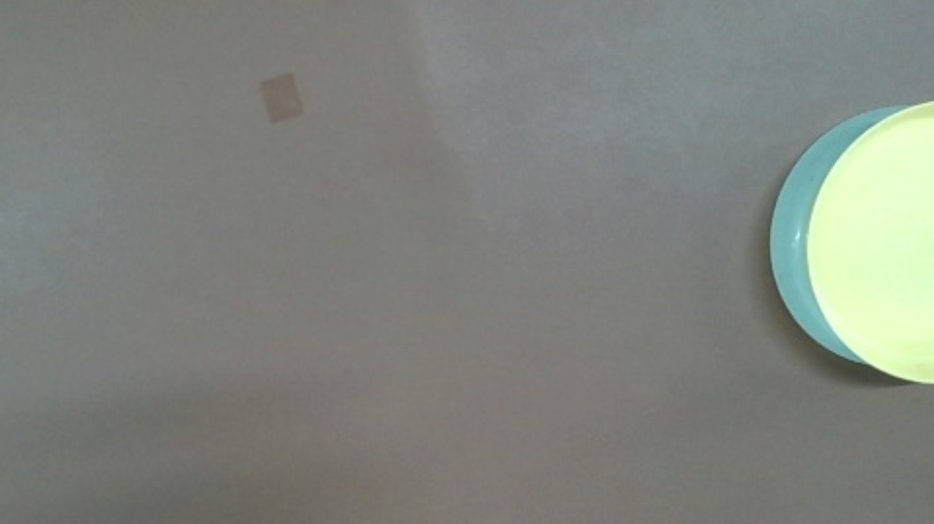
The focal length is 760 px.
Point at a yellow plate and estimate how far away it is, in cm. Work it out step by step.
Location: (909, 226)
Opposite edges: (909, 108), (909, 378)
Size in the image = 378 - 108 = 270 px
True size ≈ 18.2 cm
Distance from the camera = focal length * true size / size in the image = 760 * 18.2 / 270 = 51.2 cm
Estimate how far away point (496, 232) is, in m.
0.526
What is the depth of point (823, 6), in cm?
51.0
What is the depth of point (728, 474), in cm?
54.0
